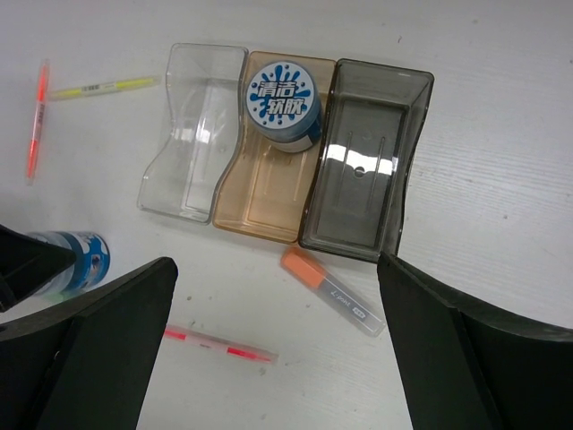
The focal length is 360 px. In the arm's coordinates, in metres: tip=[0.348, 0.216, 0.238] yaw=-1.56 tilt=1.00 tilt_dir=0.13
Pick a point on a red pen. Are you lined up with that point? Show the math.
Red pen: at (219, 342)
Going straight down, the gripper lands at: (325, 260)
Error right in the image ≈ -0.114 m
Error up in the image ≈ -0.085 m
Image right, in the arm's axes = (cos(yaw), sin(yaw)) = (cos(-1.56), sin(-1.56)) = (0.011, -1.000)
Image up, in the arm's axes = (-sin(yaw), cos(yaw)) = (1.000, 0.011)
Move = error right × image right + error up × image up = -0.114 × (0.011, -1.000) + (-0.085) × (1.000, 0.011) = (-0.086, 0.113) m
Target = tip + move = (0.348, 0.216) + (-0.086, 0.113) = (0.262, 0.329) m
Distance to move = √((-0.086)² + 0.113²) = 0.142 m
Lined up (within 0.02 m)? 0.142 ≥ 0.02, so no
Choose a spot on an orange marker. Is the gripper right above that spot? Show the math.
Orange marker: at (331, 290)
Going straight down, the gripper lands at: (325, 260)
Error right in the image ≈ 0.007 m
Error up in the image ≈ -0.029 m
Image right, in the arm's axes = (cos(yaw), sin(yaw)) = (cos(-1.56), sin(-1.56)) = (0.011, -1.000)
Image up, in the arm's axes = (-sin(yaw), cos(yaw)) = (1.000, 0.011)
Move = error right × image right + error up × image up = 0.007 × (0.011, -1.000) + (-0.029) × (1.000, 0.011) = (-0.029, -0.007) m
Target = tip + move = (0.348, 0.216) + (-0.029, -0.007) = (0.319, 0.209) m
Distance to move = √((-0.029)² + (-0.007)²) = 0.030 m
Lined up (within 0.02 m)? 0.030 ≥ 0.02, so no
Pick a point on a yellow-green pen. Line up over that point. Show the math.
Yellow-green pen: at (103, 87)
Going straight down, the gripper lands at: (325, 260)
Error right in the image ≈ -0.254 m
Error up in the image ≈ 0.205 m
Image right, in the arm's axes = (cos(yaw), sin(yaw)) = (cos(-1.56), sin(-1.56)) = (0.011, -1.000)
Image up, in the arm's axes = (-sin(yaw), cos(yaw)) = (1.000, 0.011)
Move = error right × image right + error up × image up = -0.254 × (0.011, -1.000) + 0.205 × (1.000, 0.011) = (0.202, 0.256) m
Target = tip + move = (0.348, 0.216) + (0.202, 0.256) = (0.550, 0.472) m
Distance to move = √(0.202² + 0.256²) = 0.326 m
Lined up already (within 0.02 m)? 0.326 ≥ 0.02, so no
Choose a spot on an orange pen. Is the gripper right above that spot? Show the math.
Orange pen: at (36, 121)
Going straight down, the gripper lands at: (325, 260)
Error right in the image ≈ -0.348 m
Error up in the image ≈ 0.173 m
Image right, in the arm's axes = (cos(yaw), sin(yaw)) = (cos(-1.56), sin(-1.56)) = (0.011, -1.000)
Image up, in the arm's axes = (-sin(yaw), cos(yaw)) = (1.000, 0.011)
Move = error right × image right + error up × image up = -0.348 × (0.011, -1.000) + 0.173 × (1.000, 0.011) = (0.169, 0.350) m
Target = tip + move = (0.348, 0.216) + (0.169, 0.350) = (0.517, 0.566) m
Distance to move = √(0.169² + 0.350²) = 0.389 m
Lined up (within 0.02 m)? 0.389 ≥ 0.02, so no
